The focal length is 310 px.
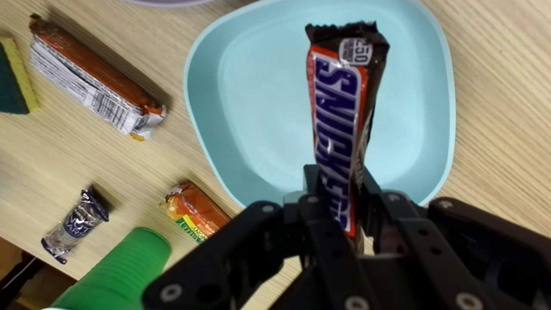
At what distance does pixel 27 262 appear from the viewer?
181.3cm

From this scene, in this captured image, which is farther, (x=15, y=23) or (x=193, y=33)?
(x=15, y=23)

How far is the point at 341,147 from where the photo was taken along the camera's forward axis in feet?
0.407

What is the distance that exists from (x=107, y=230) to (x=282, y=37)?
336mm

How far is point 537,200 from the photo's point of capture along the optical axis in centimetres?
25.6

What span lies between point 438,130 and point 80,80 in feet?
0.920

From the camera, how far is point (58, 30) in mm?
257

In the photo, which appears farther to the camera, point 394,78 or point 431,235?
point 394,78

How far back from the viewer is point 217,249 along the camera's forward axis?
9.6 cm

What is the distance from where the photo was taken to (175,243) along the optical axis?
0.386m

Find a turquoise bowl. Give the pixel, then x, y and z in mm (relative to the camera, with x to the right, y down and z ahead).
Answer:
(258, 86), at (-16, -52, 253)

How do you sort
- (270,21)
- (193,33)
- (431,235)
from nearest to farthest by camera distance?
1. (431,235)
2. (270,21)
3. (193,33)

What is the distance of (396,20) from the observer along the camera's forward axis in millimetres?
205

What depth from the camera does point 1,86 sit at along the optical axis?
0.951 ft

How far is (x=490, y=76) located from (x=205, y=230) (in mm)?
278

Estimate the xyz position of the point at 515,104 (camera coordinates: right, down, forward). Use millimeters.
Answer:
(167, -33, 221)

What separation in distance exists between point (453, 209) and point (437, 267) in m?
0.043

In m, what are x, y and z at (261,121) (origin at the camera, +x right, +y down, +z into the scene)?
(-0.015, -0.026, 0.268)
